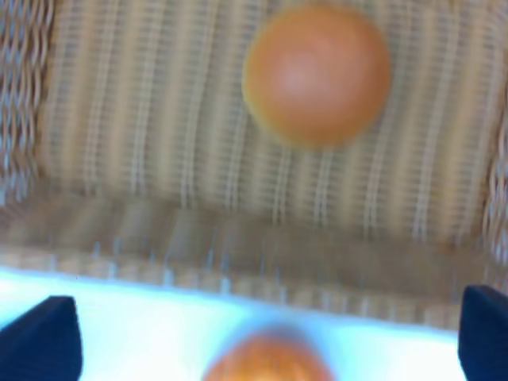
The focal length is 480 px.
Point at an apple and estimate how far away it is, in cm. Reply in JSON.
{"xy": [317, 73], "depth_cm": 20.7}
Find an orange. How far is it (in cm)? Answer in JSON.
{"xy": [266, 364], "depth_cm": 22.8}
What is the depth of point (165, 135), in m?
0.256
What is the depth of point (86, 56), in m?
0.253
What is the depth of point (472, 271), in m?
0.224
